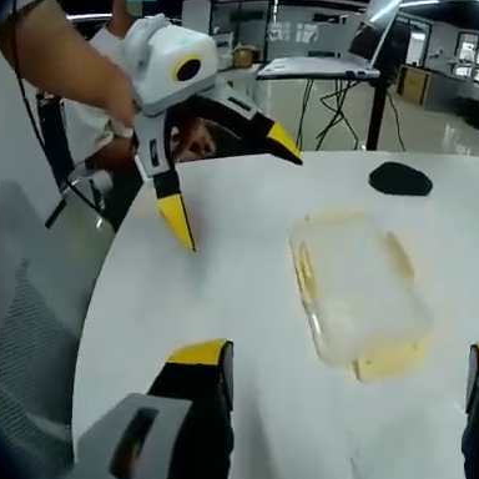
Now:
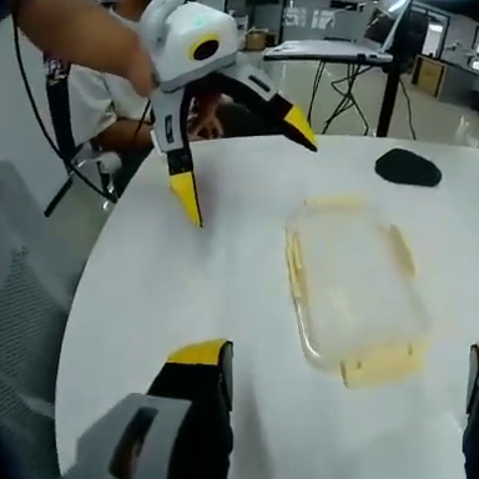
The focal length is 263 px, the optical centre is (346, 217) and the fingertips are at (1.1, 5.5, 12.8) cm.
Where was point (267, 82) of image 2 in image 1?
[247, 102]
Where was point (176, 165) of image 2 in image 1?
[163, 188]
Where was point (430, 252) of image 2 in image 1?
[427, 256]
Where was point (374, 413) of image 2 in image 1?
[386, 405]
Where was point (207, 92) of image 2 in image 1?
[188, 117]
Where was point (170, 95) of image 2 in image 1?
[153, 119]
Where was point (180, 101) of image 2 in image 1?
[162, 125]
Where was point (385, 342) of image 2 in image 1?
[391, 340]
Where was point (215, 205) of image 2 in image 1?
[210, 225]
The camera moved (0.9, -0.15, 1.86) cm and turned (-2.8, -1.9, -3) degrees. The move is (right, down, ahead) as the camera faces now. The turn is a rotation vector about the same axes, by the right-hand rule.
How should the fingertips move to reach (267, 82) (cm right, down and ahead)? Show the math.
In image 1: (247, 102)
Lens distortion: too large to triangulate
Depth by eye: about 22.5 cm
Right of the camera: about -7.7 cm
Down from the camera: about -13.2 cm
Offset = (right, down, depth) - fingertips = (-7.7, -13.2, 22.5) - (1.1, 5.5, 12.8) = (-8.8, -18.7, 9.7) cm
Would closing now pinch that exact spot? no
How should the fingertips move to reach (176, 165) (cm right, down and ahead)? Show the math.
In image 1: (163, 188)
Lens distortion: too large to triangulate
Depth by eye: about 18.7 cm
Right of the camera: about -14.4 cm
Down from the camera: about -4.4 cm
Offset = (right, down, depth) - fingertips = (-14.4, -4.4, 18.7) - (1.1, 5.5, 12.8) = (-15.5, -9.9, 5.9) cm
Would closing now pinch that exact spot? no
